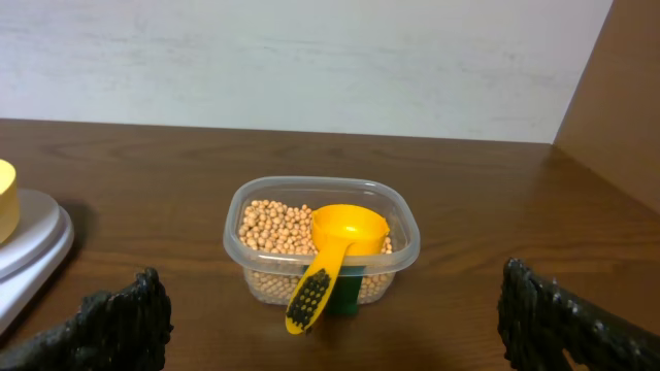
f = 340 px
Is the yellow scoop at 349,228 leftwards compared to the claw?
no

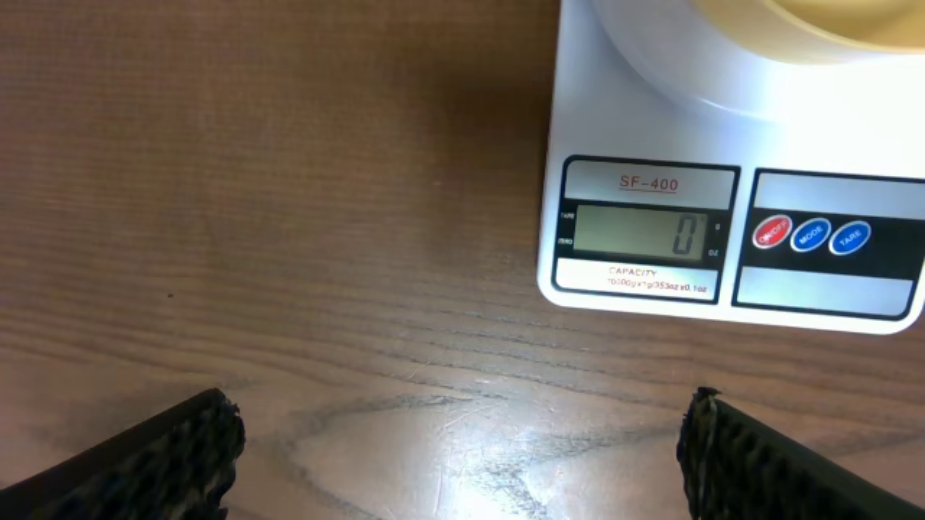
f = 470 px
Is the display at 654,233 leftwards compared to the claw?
no

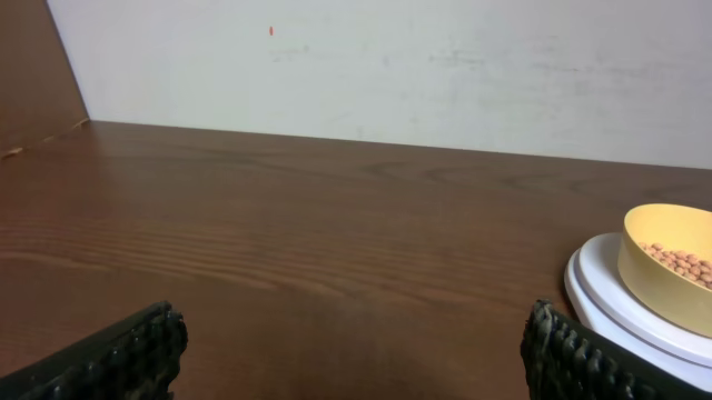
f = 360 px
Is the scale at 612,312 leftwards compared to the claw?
no

